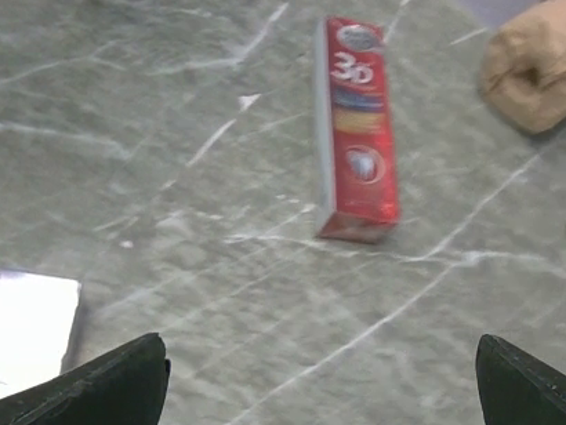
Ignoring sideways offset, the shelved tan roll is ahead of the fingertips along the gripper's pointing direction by 0.38 m.
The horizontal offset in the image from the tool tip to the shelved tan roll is 0.19 m to the right.
